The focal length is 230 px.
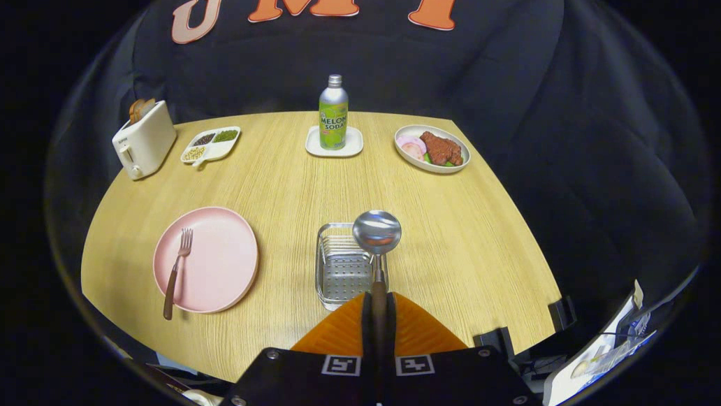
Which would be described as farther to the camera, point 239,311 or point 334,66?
point 334,66

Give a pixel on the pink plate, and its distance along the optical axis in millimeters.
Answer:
(220,259), 290 millimeters

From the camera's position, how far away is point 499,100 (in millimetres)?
634

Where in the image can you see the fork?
(177, 270)

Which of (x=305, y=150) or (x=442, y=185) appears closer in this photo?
(x=442, y=185)

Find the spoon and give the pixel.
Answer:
(377, 235)

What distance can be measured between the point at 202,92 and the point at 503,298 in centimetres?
110.5

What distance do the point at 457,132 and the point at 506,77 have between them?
327 millimetres

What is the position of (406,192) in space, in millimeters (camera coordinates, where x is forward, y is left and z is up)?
(432, -87, 23)

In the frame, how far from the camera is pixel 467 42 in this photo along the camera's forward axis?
498 mm

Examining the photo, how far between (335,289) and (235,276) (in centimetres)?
14.7

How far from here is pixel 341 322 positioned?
103mm

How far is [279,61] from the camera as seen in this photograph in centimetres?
56.6

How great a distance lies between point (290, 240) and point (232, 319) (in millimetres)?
168

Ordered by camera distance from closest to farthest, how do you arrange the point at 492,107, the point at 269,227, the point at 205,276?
the point at 205,276, the point at 269,227, the point at 492,107

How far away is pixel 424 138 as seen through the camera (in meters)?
0.54

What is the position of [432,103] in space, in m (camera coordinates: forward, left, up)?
(0.723, -0.254, 0.412)

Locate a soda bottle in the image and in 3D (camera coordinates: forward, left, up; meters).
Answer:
(332, 112), at (0.418, 0.057, 0.203)

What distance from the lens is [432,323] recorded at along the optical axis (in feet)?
0.32

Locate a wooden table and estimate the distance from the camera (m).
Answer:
[290,193], 0.409 m

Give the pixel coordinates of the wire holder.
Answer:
[339,266]

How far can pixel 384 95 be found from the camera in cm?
69.6

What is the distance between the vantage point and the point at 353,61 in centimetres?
58.7
